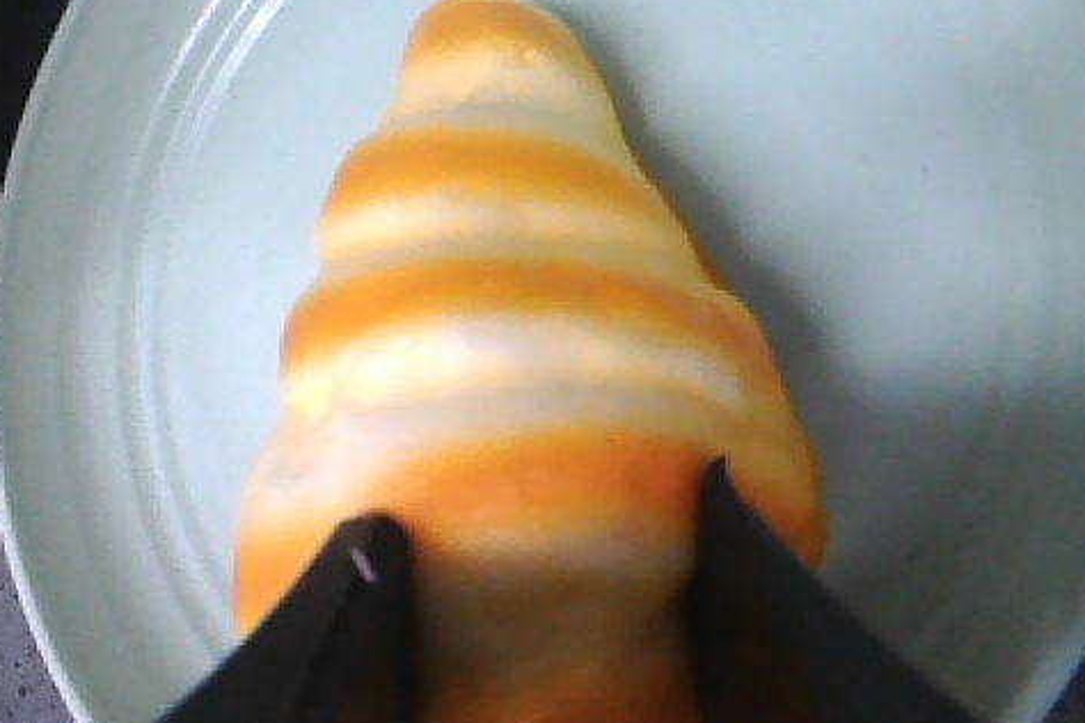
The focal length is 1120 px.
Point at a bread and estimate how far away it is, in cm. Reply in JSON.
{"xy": [520, 374], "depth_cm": 11.8}
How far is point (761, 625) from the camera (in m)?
0.088
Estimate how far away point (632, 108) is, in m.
0.183
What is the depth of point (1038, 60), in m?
0.144
